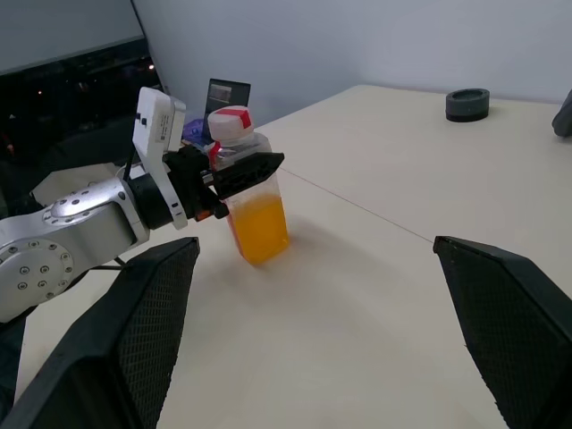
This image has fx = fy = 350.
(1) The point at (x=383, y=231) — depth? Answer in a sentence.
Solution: The distance from the camera to the point at (x=383, y=231) is 15.4 in.
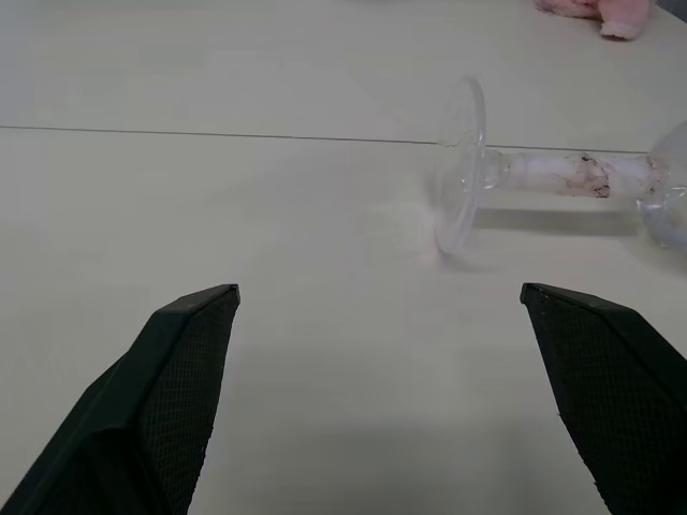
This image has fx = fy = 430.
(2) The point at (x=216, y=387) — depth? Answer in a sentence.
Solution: The distance from the camera to the point at (x=216, y=387) is 3.4 in.
